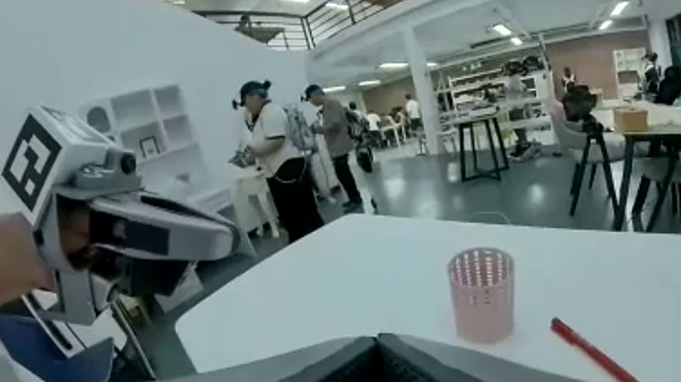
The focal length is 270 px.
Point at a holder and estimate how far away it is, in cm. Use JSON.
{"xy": [482, 292], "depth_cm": 30.5}
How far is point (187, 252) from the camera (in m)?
0.163
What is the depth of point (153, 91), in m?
2.083
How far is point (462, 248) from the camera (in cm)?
55.6
